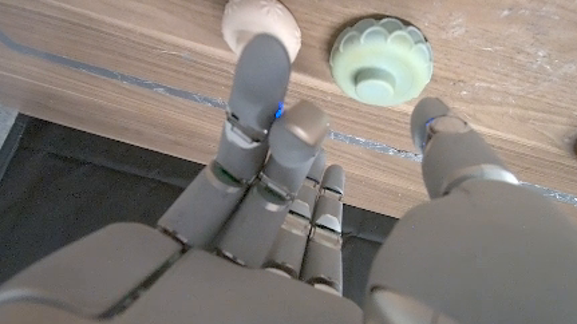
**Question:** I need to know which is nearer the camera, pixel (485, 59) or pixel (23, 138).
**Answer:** pixel (485, 59)

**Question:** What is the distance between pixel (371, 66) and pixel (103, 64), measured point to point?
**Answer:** approximately 274mm

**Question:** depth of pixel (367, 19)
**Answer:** approximately 175mm

